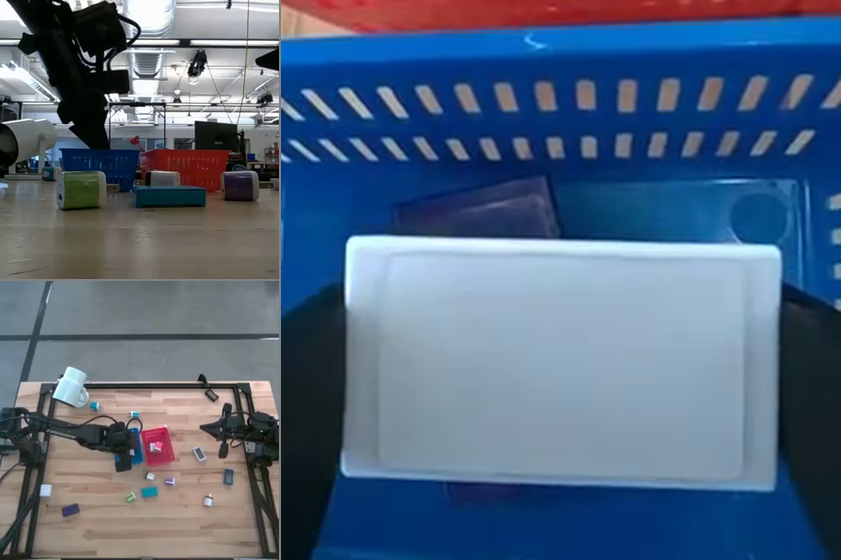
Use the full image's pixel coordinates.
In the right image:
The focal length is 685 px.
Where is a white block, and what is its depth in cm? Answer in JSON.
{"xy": [555, 358], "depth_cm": 9.3}
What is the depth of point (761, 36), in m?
0.10
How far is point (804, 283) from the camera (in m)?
0.14
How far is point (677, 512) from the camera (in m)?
0.14
